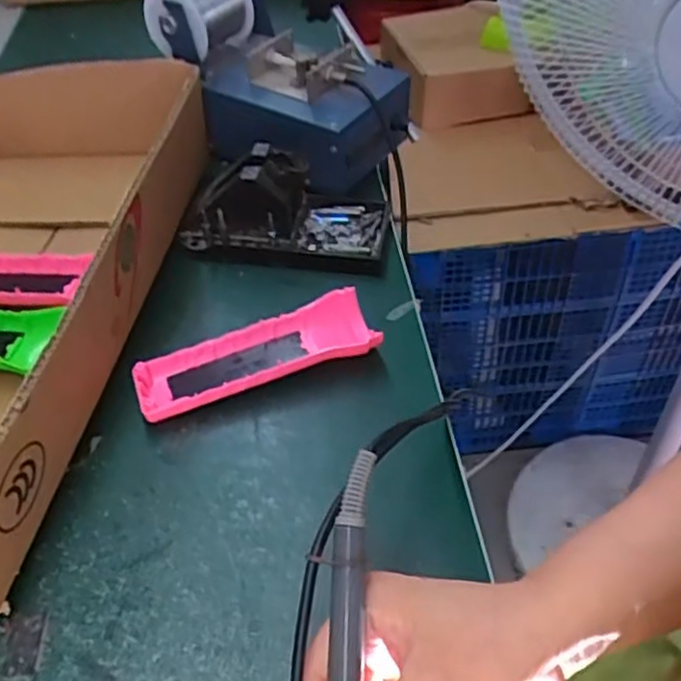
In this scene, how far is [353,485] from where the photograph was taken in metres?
0.289

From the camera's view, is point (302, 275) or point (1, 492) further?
point (302, 275)

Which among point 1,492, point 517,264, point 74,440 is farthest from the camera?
point 517,264

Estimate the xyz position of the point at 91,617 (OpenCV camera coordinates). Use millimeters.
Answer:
(-125, 139, 345)

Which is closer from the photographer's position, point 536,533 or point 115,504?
point 115,504

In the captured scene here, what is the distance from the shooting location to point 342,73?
559 mm

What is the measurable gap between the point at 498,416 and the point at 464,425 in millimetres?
67

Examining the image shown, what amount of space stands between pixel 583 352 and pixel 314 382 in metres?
0.764

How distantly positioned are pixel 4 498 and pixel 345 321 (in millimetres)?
234

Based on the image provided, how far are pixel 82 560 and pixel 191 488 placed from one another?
0.068 metres

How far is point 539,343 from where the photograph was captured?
1.071 metres

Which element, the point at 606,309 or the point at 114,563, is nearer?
the point at 114,563

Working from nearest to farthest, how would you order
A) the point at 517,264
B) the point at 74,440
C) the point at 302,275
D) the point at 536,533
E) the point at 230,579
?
the point at 230,579
the point at 74,440
the point at 302,275
the point at 517,264
the point at 536,533

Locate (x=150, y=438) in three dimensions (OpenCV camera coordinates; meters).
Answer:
(-0.116, 0.060, 0.420)

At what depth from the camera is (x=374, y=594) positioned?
0.282 meters

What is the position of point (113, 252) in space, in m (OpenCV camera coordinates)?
(-0.137, -0.053, 0.414)

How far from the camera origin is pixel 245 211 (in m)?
0.507

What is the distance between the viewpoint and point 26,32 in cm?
85.9

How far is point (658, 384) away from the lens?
118.4 centimetres

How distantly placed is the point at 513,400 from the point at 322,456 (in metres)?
0.834

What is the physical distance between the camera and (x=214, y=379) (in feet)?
1.483

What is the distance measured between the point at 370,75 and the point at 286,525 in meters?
0.387

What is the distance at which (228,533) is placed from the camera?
37.6cm
